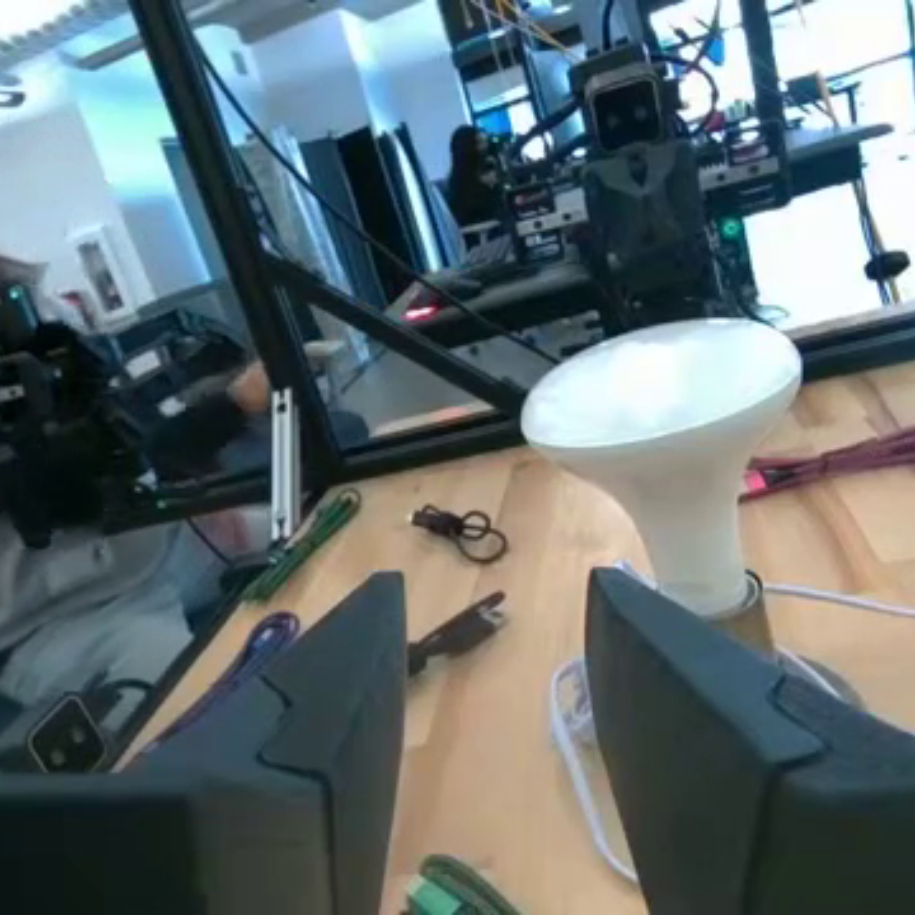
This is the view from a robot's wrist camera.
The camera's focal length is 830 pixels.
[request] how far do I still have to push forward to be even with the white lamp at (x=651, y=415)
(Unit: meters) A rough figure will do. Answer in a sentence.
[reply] Along the gripper's pointing direction, the white lamp at (x=651, y=415) lies ahead of the fingertips by 0.15 m.
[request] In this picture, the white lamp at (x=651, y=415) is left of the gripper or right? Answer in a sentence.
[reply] To center on the white lamp at (x=651, y=415), the arm must translate right.
